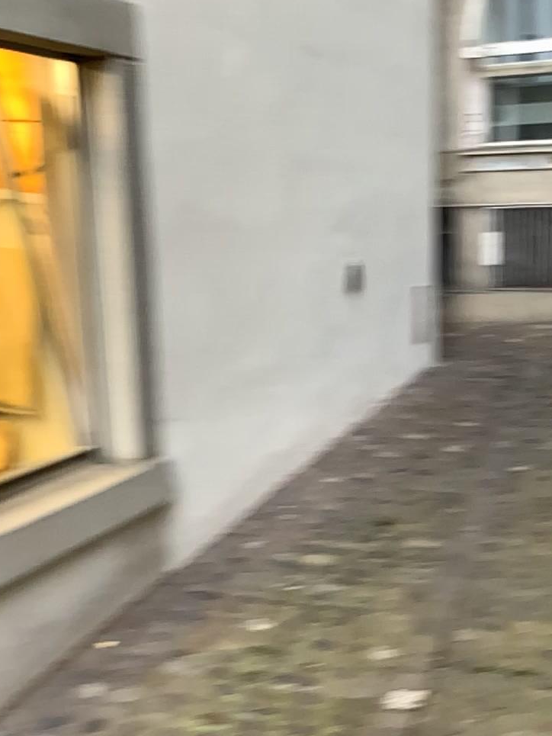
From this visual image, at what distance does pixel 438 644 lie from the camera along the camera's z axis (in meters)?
3.26

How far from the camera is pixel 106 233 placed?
12.1 feet

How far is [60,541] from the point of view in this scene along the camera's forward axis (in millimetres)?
3317

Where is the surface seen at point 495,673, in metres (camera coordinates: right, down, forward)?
(0.56, 0.78, 3.08)

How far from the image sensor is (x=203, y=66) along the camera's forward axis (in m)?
4.21

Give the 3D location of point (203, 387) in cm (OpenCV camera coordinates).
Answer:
(-25, 7, 425)

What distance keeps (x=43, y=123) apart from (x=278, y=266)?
1527mm

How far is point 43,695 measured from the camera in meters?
3.02

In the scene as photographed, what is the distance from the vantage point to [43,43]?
330 centimetres

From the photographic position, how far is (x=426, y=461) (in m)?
4.89

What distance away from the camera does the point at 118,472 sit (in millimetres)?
3665

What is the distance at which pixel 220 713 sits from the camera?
9.57ft

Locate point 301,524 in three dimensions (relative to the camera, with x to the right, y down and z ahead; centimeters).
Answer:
(9, 54, 420)
